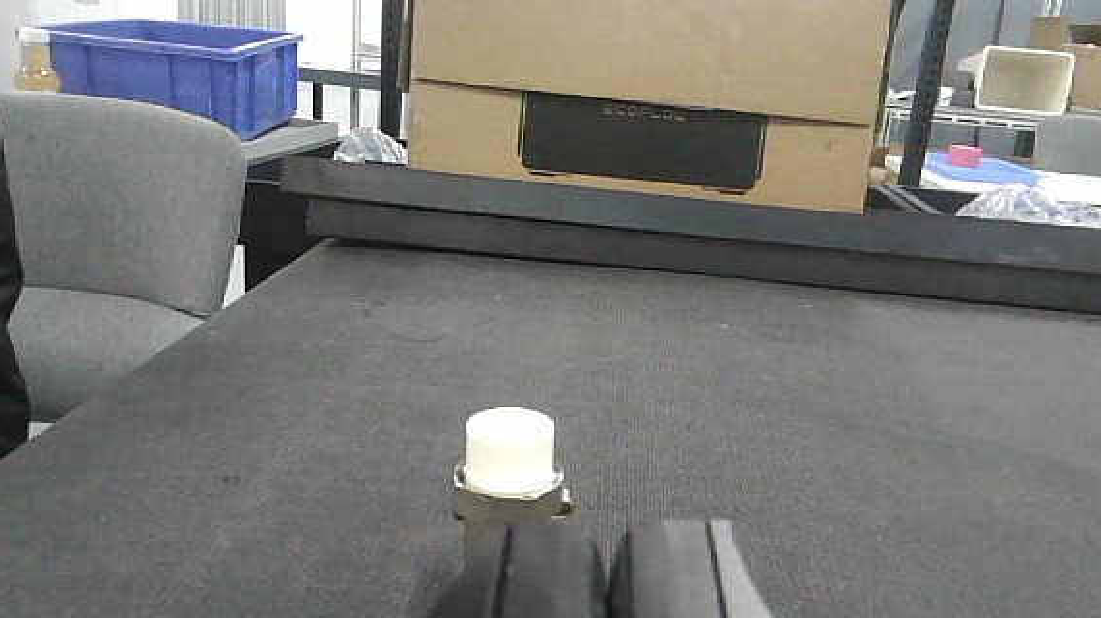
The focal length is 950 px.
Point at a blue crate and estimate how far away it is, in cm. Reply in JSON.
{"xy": [232, 76], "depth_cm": 147.5}
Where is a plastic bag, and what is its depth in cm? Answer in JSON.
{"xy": [1013, 201], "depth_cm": 175.6}
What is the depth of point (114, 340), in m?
1.148
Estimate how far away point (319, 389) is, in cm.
60.3
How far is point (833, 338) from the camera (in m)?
0.796
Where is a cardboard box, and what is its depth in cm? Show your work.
Position in the image: (584, 74)
Opposite edges: (406, 56), (877, 100)
Size in pixels = √((877 - 406)² + (100 - 56)²) = 473 px
Real size ≈ 46.9 cm
Distance = focal length · real size / size in pixels = 950 · 46.9 / 473 = 94.2 cm
